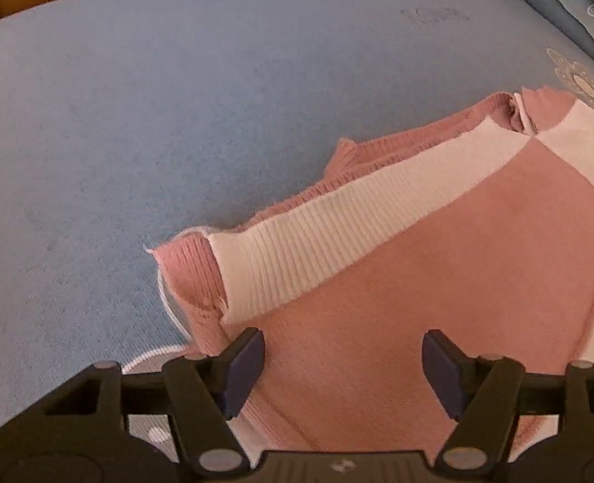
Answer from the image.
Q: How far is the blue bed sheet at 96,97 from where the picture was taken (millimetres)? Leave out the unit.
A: 218
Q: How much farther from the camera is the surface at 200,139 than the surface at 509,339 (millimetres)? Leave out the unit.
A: 35
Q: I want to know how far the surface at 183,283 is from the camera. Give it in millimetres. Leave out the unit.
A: 170
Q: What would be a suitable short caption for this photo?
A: Gripper over a pink and cream garment
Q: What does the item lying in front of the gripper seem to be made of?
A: Knitted fabric
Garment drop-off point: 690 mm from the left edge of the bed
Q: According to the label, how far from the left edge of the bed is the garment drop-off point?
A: 690 mm
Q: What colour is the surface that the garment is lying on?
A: Greyish blue
